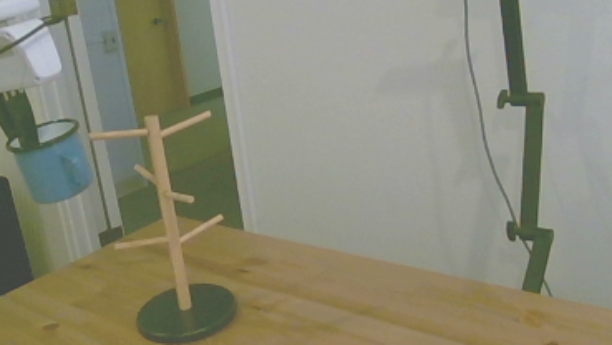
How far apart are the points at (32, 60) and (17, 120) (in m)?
0.106
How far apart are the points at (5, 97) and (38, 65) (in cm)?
9.2
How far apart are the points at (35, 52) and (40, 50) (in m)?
0.007
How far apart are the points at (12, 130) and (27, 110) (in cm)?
3.2
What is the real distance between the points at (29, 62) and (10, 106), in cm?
9.5
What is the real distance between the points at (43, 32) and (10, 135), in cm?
15.4
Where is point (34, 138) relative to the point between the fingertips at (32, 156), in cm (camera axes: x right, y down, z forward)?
0.6, -2.3, -1.0
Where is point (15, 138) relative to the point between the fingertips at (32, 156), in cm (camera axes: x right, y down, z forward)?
-1.5, -2.3, -1.5
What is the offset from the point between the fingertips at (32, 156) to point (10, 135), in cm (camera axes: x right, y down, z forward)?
-2.3, -2.7, -1.3
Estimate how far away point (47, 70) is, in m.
0.747
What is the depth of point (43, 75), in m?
0.746
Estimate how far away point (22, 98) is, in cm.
80.7
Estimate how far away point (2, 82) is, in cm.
77.9
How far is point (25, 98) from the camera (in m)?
0.811
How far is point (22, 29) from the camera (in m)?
0.732
